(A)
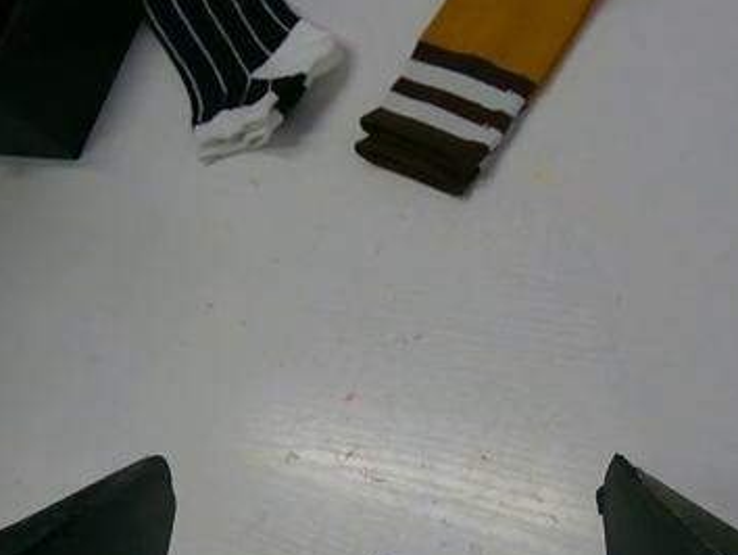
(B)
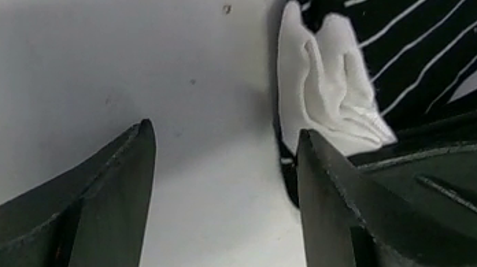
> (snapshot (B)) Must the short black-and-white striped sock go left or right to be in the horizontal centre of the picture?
left
